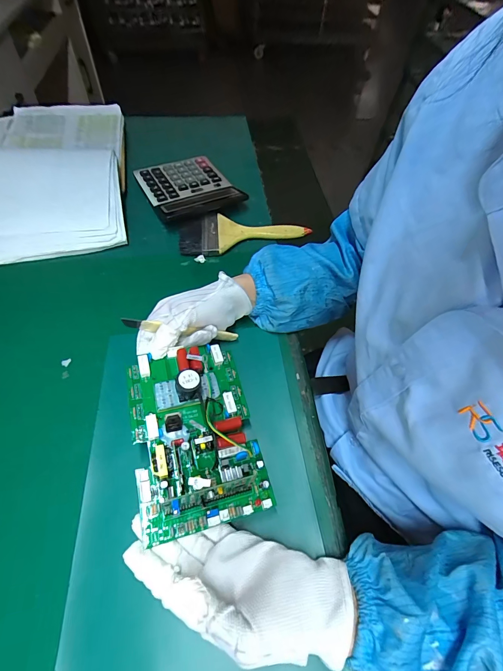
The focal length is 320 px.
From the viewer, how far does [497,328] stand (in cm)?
17.2

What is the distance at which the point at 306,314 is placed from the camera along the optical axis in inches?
16.19

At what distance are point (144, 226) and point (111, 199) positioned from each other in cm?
6.2

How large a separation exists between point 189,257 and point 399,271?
322mm

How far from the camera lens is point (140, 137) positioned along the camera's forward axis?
0.748 m

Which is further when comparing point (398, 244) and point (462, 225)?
point (398, 244)

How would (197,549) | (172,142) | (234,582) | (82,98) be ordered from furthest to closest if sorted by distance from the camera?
1. (82,98)
2. (172,142)
3. (197,549)
4. (234,582)

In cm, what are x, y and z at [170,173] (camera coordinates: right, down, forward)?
(-15.0, -29.9, 59.3)

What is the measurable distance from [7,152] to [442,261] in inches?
25.13

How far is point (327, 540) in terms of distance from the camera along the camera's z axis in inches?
11.83

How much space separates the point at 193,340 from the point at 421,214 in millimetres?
246

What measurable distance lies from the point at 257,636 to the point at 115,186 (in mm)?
579

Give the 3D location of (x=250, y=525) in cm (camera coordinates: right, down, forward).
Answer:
(-0.1, 18.2, 30.8)

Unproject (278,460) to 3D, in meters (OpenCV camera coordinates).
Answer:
(0.029, 0.134, 0.342)

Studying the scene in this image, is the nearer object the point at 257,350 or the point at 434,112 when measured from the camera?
the point at 434,112

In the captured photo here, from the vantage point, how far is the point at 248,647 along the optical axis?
0.207 metres

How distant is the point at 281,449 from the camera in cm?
34.7

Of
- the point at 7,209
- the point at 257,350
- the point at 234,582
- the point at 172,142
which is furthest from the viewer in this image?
the point at 172,142

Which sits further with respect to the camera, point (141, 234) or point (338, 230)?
point (141, 234)

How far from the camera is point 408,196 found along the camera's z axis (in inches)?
10.12

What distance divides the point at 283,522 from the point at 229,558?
0.236ft

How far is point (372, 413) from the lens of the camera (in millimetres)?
290

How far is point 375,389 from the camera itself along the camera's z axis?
11.25 inches
